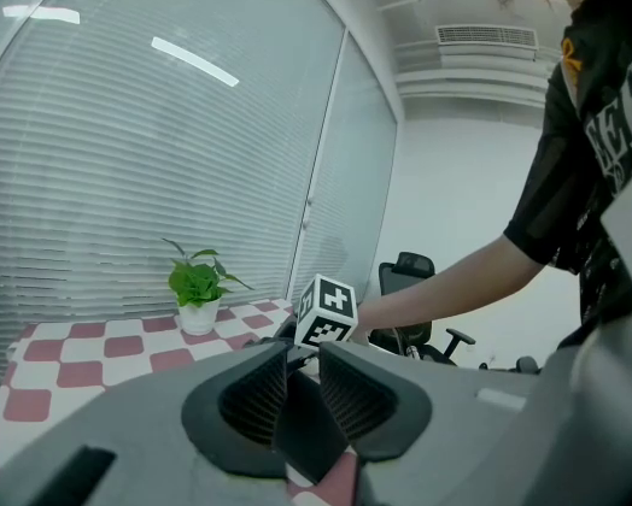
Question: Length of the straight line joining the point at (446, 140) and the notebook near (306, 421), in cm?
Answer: That's roughly 229.2 centimeters.

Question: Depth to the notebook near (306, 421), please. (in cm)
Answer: Around 22.2 centimeters.

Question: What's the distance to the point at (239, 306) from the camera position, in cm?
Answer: About 57.4 centimeters.

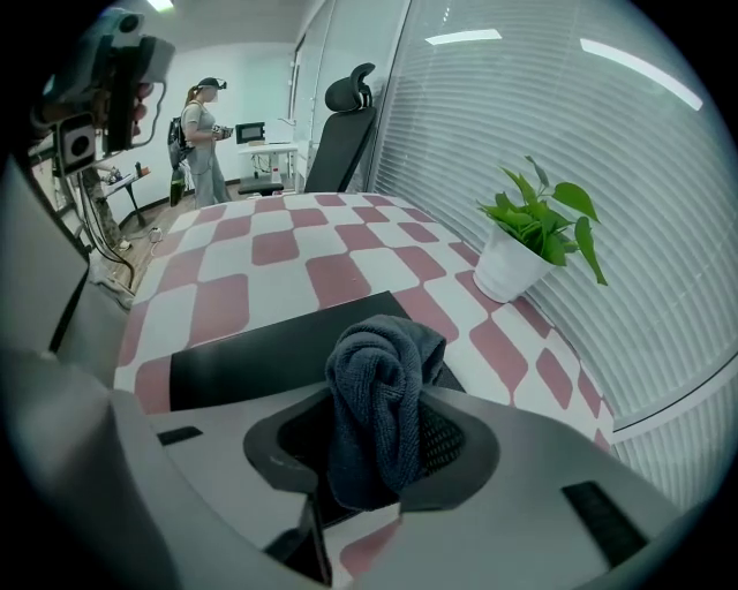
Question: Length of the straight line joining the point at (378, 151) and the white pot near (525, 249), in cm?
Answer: That's roughly 67.8 centimeters.

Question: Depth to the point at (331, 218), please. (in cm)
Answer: Around 31.9 centimeters.

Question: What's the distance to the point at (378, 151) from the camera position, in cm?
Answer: About 57.9 centimeters.

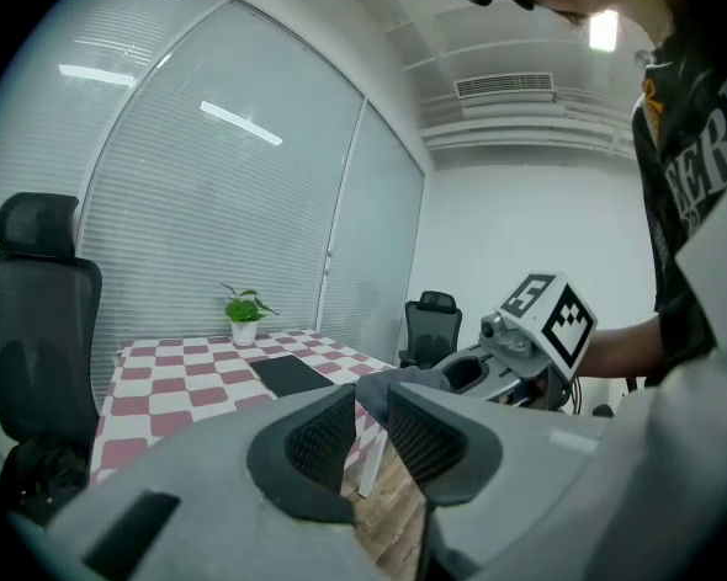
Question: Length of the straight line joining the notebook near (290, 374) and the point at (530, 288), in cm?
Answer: That's roughly 55.0 centimeters.

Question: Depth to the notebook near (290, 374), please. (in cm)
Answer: Around 47.5 centimeters.

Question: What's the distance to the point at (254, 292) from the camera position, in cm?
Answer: About 68.6 centimeters.

